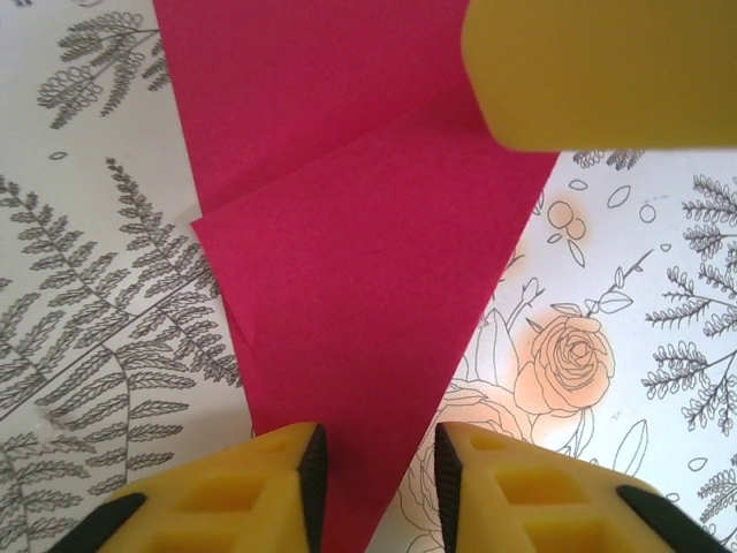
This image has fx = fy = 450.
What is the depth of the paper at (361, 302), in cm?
10.9
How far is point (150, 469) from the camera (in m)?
0.09
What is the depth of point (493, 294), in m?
0.12
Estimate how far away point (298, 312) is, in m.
0.10
